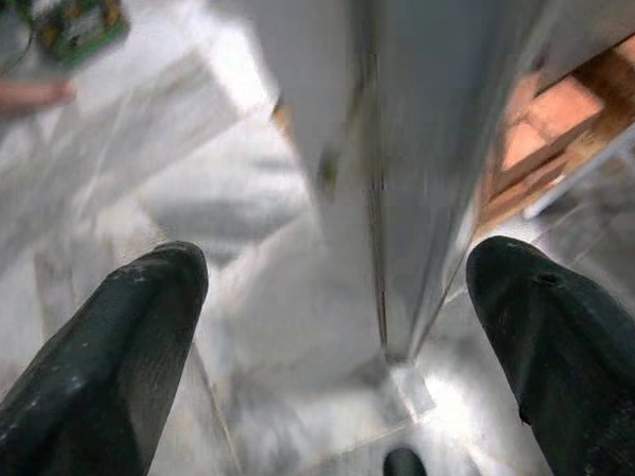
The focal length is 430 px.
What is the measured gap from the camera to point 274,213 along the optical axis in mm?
875

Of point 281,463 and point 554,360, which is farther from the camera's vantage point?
point 281,463

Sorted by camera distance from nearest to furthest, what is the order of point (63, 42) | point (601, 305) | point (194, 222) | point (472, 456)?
point (601, 305), point (472, 456), point (194, 222), point (63, 42)

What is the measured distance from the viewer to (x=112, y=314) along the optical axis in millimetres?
66

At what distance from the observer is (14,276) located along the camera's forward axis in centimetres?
92.9

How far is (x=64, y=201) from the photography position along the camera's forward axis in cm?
98.3

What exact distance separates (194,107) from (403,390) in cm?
77.3

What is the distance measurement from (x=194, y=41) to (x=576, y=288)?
121.2 cm

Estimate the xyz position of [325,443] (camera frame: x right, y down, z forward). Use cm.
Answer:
(1.3, 33.0, 69.0)

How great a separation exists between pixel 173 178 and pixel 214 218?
151mm

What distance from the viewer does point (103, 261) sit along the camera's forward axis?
901 millimetres

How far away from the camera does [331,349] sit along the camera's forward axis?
0.749 m

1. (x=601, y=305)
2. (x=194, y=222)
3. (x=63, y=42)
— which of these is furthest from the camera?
(x=63, y=42)

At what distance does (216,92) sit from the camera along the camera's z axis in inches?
40.32

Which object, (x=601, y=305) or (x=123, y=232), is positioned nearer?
(x=601, y=305)

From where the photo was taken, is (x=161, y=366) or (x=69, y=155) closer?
(x=161, y=366)

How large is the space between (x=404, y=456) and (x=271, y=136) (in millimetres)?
669

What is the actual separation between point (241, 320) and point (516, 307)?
2.491ft

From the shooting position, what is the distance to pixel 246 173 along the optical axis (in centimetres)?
92.1

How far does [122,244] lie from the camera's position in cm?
90.8

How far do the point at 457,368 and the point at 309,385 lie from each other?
0.806 ft

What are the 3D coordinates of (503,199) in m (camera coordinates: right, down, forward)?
(0.313, -0.065, 0.732)

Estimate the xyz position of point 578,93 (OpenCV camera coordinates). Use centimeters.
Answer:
(38.2, -21.2, 63.4)
